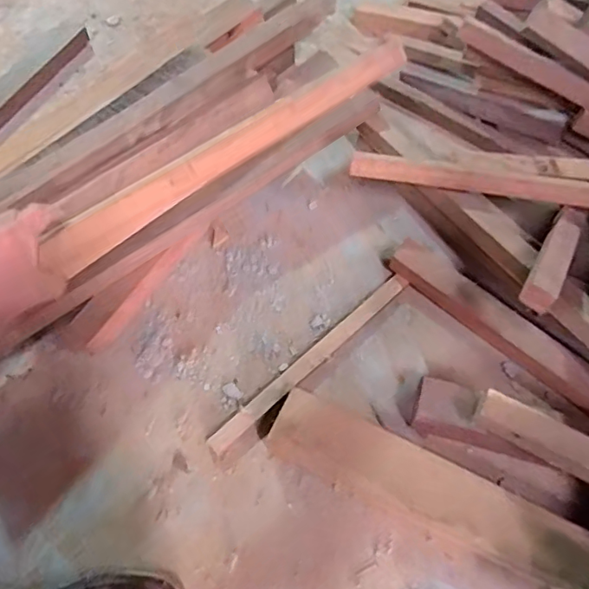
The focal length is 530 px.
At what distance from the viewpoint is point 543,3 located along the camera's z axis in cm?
79.7

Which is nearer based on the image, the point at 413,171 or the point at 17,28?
the point at 413,171

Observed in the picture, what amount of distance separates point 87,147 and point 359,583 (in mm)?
631

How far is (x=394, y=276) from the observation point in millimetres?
790

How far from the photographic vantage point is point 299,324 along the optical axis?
2.485 feet

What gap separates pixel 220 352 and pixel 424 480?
314mm

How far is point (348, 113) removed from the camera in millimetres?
811

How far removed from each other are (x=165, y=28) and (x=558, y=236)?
0.907m

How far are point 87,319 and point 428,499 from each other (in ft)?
1.604

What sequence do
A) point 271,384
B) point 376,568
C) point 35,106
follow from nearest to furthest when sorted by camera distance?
1. point 376,568
2. point 271,384
3. point 35,106

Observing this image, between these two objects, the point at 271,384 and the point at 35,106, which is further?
the point at 35,106

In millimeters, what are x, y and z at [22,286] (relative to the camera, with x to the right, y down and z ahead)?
(-244, -7, 472)

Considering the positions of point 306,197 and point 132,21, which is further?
point 132,21

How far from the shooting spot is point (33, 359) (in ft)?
2.384

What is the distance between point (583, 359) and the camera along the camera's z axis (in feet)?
2.314

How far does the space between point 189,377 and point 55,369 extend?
0.184 metres

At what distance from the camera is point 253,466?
2.150ft

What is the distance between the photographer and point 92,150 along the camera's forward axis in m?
0.698

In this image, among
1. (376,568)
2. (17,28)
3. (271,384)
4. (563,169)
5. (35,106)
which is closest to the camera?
(376,568)

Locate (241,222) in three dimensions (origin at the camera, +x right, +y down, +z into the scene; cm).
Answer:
(-8.5, -11.6, 84.2)

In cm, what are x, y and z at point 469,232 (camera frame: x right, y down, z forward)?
(25.0, -8.9, 75.3)

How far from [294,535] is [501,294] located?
17.38 inches

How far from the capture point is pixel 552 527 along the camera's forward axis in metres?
0.596
